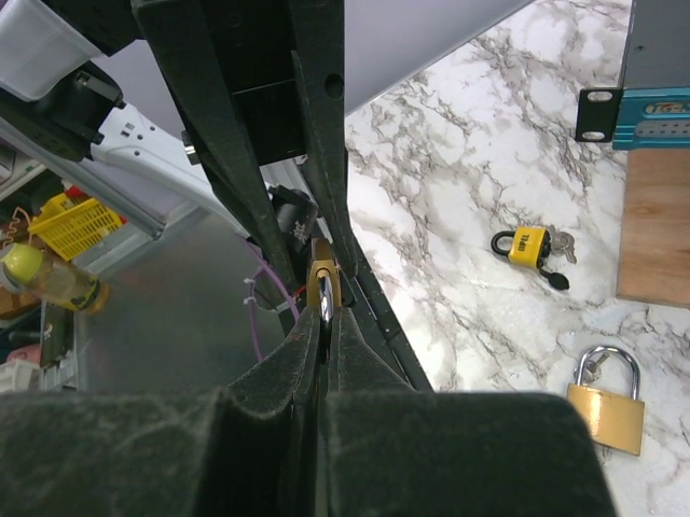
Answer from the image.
1. Does the camera see the spot at (74, 310) at a greater distance than the spot at (445, 182)?
Yes
2. Tell me the distance between the camera and the spot at (59, 18). (Unit: cm)
26.5
3. Tell which is farther away: the spot at (397, 263) or the spot at (44, 77).
spot at (397, 263)
4. Depth estimate for the spot at (446, 63), please. (Unit: cm)
73.0
5. What's the depth to the spot at (447, 107)? (Unit: cm)
68.3
6. How far is it from the spot at (397, 263) over to the spot at (74, 310)? (Unit: cm)
59.0
